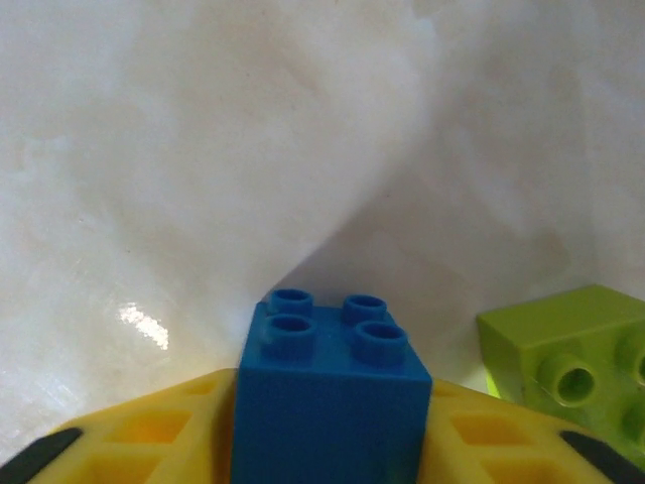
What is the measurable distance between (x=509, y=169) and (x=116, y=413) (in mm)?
95

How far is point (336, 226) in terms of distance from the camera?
91mm

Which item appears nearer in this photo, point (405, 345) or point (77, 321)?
point (405, 345)

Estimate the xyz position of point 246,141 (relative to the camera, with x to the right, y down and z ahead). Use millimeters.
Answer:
(-15, -23, 86)

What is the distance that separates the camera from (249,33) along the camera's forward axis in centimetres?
8.2

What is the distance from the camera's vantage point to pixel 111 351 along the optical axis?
9.3 cm

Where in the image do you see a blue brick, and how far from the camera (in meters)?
[331, 402], 0.066 meters

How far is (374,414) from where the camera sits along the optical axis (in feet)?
0.220

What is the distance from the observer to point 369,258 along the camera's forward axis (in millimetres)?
92

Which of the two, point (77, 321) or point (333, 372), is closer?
point (333, 372)

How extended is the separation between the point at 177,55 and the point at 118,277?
5.0cm

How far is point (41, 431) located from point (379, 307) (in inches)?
3.46

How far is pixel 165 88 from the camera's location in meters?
0.084

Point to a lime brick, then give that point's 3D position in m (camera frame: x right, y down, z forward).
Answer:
(569, 363), at (0.049, 0.023, 0.076)

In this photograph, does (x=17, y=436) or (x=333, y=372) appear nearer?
(x=333, y=372)

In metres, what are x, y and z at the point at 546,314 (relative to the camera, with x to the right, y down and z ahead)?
(0.052, 0.016, 0.089)

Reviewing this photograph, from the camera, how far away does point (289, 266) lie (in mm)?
92

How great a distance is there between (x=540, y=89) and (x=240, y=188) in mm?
70

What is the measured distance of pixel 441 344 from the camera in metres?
0.097
